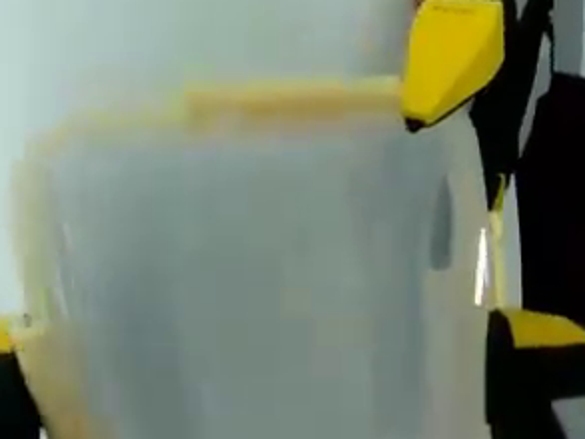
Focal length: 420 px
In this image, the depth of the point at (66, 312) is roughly 5.5 in.
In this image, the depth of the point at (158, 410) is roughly 6.2 in.
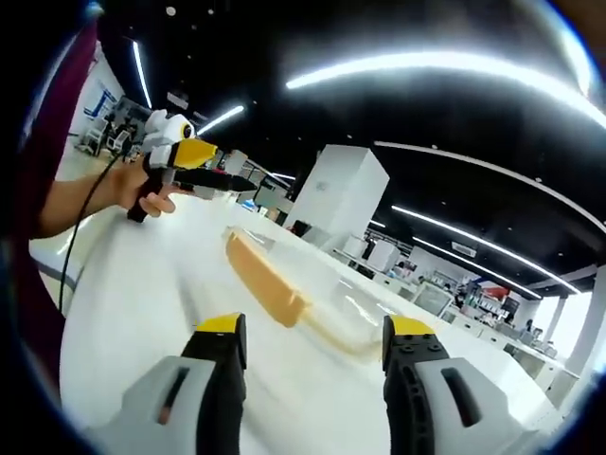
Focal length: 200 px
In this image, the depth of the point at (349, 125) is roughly 118.0 in.
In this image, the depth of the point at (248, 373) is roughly 4.5 in.
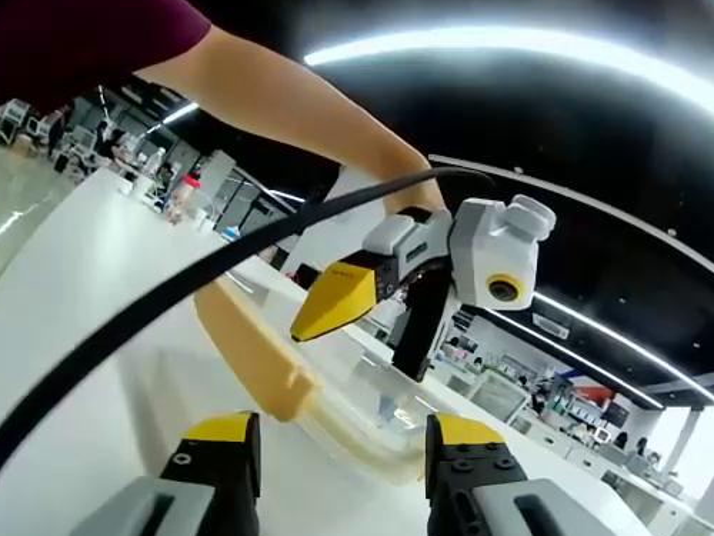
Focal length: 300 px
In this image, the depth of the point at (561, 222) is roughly 111.4 in.
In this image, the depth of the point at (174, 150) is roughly 193.9 in.
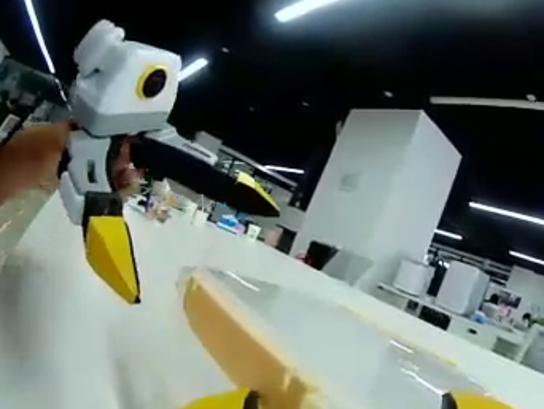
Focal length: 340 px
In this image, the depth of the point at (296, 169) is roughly 197.5 in.
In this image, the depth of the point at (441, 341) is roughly 28.4 in.
